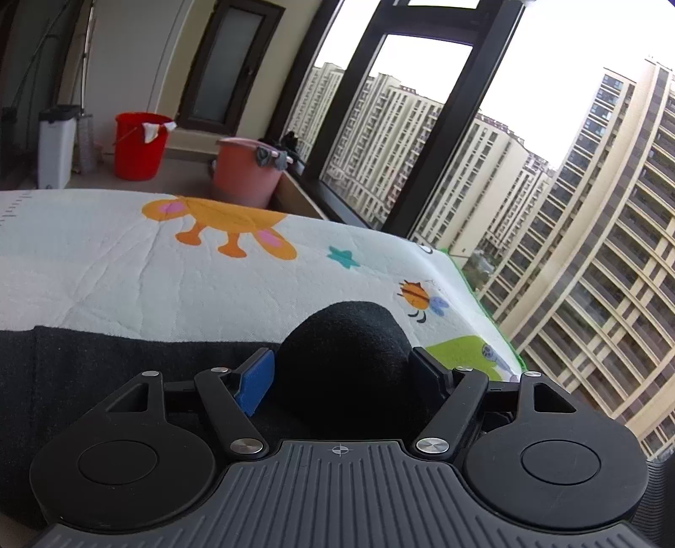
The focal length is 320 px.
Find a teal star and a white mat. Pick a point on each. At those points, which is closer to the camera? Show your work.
Teal star: at (343, 257), depth ≈ 40.3 cm
White mat: at (106, 261), depth ≈ 22.4 cm
Comparison: 22.4 < 40.3
Closer: white mat
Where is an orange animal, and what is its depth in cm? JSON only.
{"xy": [223, 222], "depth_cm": 35.7}
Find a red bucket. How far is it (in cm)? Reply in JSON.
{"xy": [139, 146], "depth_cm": 125.7}
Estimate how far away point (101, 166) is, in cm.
134.0
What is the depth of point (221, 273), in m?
0.282
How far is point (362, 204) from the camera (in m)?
1.342
